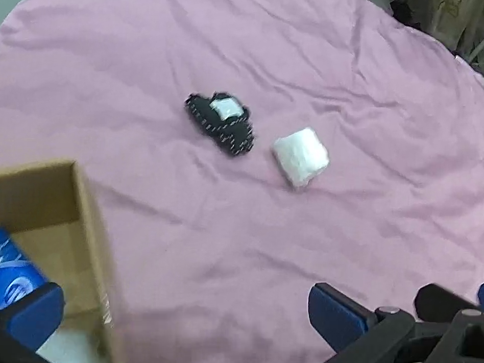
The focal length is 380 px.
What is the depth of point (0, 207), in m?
0.23
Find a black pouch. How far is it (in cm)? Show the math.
Location: (220, 123)
Edge pixels: (194, 94), (253, 144)
Apparent size = √((253 − 194)² + (144 − 94)²) = 77 px
Actual size ≈ 7.1 cm
Distance = focal length × actual size / apparent size = 380 × 7.1 / 77 = 35.0 cm
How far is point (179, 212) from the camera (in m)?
0.31
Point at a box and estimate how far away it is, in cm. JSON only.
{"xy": [90, 213], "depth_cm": 19.7}
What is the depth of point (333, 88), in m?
0.39
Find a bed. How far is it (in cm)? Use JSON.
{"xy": [141, 70], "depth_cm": 35.8}
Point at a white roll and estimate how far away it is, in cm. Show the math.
Location: (300, 156)
Edge pixels: (281, 169), (321, 143)
Apparent size = √((321 − 281)² + (169 − 143)²) = 48 px
Actual size ≈ 4.3 cm
Distance = focal length × actual size / apparent size = 380 × 4.3 / 48 = 34.0 cm
